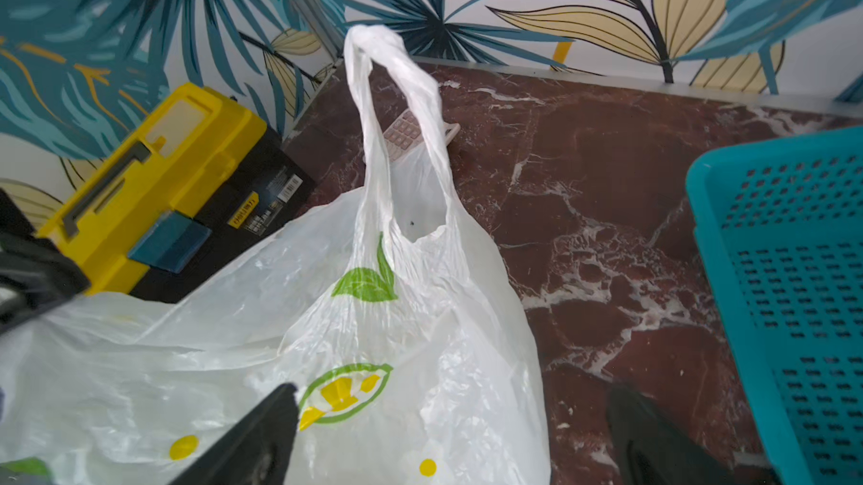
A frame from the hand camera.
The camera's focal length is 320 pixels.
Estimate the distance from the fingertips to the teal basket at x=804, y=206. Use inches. The Euclidean distance from the gripper fingertips to the teal basket at x=804, y=206 is 14.8 in.
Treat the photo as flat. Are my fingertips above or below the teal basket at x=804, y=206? In the photo, the fingertips are below the teal basket at x=804, y=206.
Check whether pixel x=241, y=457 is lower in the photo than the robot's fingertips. Yes.
